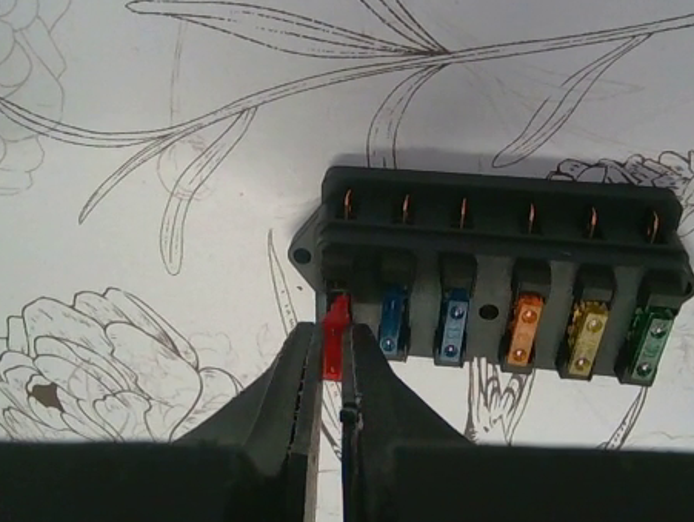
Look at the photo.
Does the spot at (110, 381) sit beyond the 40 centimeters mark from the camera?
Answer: no
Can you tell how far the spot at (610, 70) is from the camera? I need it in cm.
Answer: The depth is 14.7 centimeters.
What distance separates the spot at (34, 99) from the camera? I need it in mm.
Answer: I'd estimate 174 millimeters.
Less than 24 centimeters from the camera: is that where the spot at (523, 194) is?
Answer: yes
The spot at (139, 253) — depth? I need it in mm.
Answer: Its depth is about 198 millimeters.
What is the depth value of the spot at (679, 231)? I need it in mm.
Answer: I'd estimate 166 millimeters.
